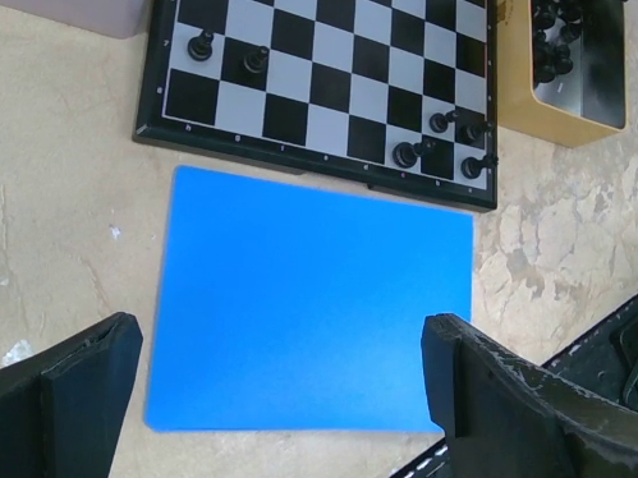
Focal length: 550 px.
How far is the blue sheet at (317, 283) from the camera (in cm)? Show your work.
Real span ≈ 15.8 cm
Opposite edges: (298, 429), (329, 193)
Span in pixels = sqrt((329 - 298)^2 + (429 - 193)^2) = 238 px
Depth = focal length * real span / span in pixels = 550 * 15.8 / 238 = 36.5 cm
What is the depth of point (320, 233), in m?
0.377
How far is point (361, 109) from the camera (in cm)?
39.5
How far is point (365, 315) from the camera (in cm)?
38.2
